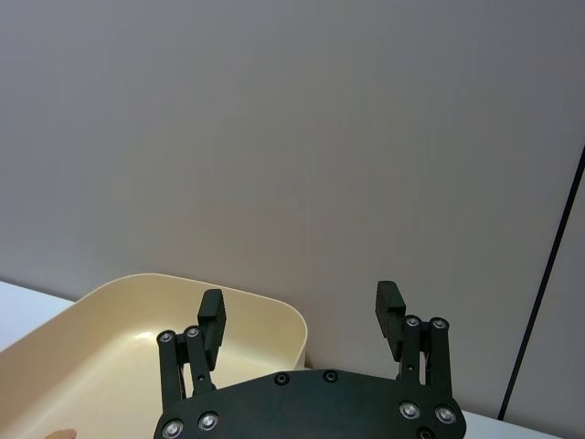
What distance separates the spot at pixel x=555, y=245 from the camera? Approximately 10.0 inches.
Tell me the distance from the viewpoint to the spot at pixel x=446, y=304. Approximately 12.0 inches.
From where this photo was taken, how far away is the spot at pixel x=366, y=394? Approximately 4.4 inches.
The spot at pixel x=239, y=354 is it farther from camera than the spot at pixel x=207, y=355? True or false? True.
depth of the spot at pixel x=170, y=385 Approximately 5.3 inches.
